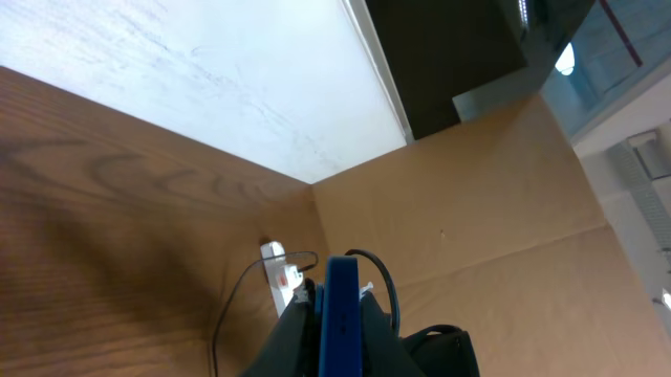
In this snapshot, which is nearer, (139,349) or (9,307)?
(9,307)

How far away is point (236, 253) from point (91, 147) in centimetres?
30.6

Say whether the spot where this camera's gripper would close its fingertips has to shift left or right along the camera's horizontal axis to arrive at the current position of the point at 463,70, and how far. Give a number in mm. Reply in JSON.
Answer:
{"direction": "right", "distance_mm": 325}

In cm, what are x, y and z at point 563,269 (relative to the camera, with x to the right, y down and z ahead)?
(59.6, 21.3, 89.4)

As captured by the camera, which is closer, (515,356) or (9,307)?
(9,307)

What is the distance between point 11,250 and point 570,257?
109.0cm

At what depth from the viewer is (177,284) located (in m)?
0.486

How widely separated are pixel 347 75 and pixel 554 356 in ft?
2.876

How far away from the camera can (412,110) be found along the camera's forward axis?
1005mm

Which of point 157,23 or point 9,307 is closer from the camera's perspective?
point 9,307

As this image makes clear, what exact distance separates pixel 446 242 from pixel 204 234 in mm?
703

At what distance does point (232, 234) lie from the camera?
25.97 inches

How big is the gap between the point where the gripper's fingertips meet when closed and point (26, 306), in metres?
0.363

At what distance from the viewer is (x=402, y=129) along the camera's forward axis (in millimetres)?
967

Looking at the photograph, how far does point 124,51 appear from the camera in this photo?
401 millimetres

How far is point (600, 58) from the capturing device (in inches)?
99.86

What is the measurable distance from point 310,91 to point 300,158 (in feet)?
1.089

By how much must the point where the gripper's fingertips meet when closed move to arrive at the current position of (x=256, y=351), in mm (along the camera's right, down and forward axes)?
(-144, 252, 503)

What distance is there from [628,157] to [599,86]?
0.690 m

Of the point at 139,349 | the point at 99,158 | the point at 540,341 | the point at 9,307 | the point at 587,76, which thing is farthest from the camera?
the point at 587,76

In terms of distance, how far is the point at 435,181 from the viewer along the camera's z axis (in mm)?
1050

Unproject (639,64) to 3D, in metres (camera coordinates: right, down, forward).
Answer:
(2.046, -0.851, 2.295)

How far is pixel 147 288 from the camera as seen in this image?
1.426 ft

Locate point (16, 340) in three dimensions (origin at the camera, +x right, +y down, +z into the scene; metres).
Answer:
(-0.280, 0.132, 0.294)

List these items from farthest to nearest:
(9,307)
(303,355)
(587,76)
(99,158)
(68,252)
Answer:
1. (587,76)
2. (99,158)
3. (68,252)
4. (9,307)
5. (303,355)

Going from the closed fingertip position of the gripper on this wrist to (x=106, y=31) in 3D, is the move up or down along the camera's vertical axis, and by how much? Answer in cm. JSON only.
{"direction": "up", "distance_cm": 20.6}

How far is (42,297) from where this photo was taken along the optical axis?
0.322 meters
